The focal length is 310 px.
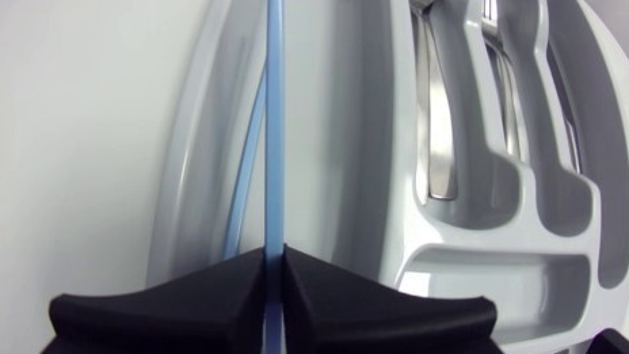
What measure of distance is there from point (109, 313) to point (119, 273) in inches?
4.71

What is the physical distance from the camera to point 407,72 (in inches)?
4.69

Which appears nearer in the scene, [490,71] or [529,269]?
[529,269]

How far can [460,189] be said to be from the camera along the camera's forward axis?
0.16 metres

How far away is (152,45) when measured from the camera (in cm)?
17.3

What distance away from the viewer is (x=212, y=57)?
0.11 m

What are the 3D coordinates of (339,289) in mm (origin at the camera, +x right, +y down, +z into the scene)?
(6, 26, 68)

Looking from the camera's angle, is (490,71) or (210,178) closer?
(210,178)

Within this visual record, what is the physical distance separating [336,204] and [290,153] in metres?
0.04

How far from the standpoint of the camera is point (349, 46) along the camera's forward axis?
0.589 ft

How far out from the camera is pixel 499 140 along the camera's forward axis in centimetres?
14.5

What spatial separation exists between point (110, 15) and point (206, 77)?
161 millimetres

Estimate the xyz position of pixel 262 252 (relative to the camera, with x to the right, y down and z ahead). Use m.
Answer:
(-0.016, 0.024, 0.096)

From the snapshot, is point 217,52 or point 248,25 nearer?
point 217,52

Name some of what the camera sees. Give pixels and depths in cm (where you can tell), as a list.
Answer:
- thin blue stick (269, 106)
- organizer (195, 148): 11.0 cm

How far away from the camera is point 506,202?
121 millimetres

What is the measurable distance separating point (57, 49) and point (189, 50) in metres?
0.13

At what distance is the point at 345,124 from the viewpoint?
165 millimetres
